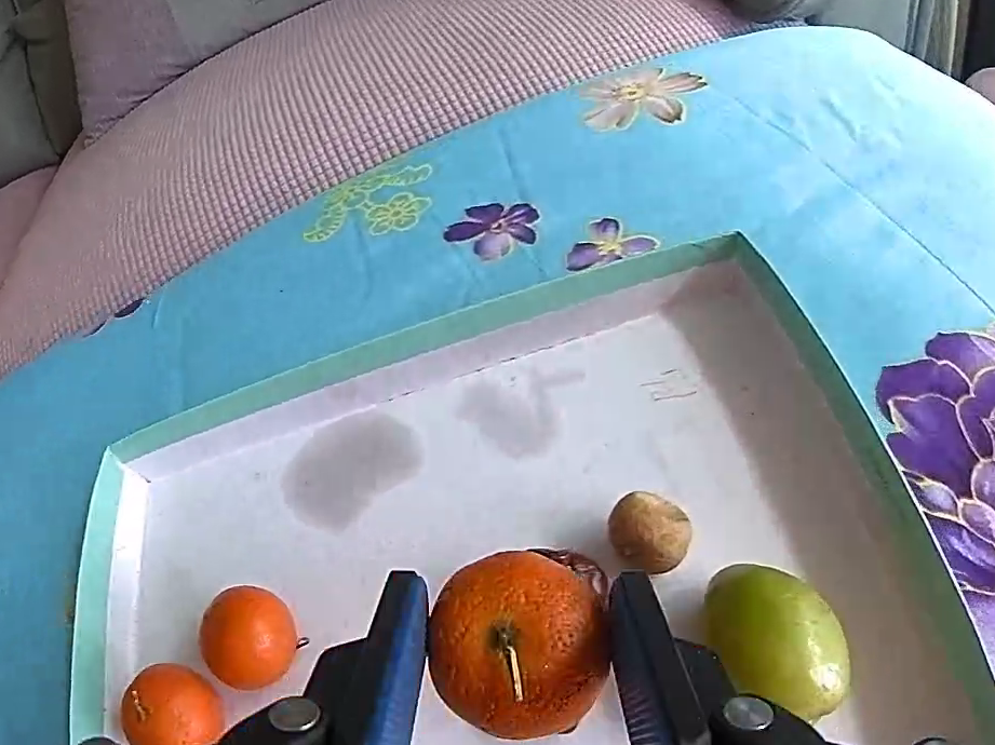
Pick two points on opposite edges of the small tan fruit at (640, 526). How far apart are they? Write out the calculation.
Physical span ≈ 2.6 cm
Endpoints: (611, 511), (686, 552)
Apparent span = √((686 − 611)² + (552 − 511)²) = 85 px
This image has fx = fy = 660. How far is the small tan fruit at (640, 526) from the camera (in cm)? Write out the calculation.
Distance from the camera = focal length × physical span ÷ apparent span = 660 × 2.6 ÷ 85 = 20.2 cm
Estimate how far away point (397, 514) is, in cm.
24.1
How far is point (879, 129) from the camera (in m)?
0.30
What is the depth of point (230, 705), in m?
0.21
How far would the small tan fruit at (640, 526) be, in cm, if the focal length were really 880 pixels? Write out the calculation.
Distance from the camera = focal length × physical span ÷ apparent span = 880 × 2.6 ÷ 85 = 26.9 cm
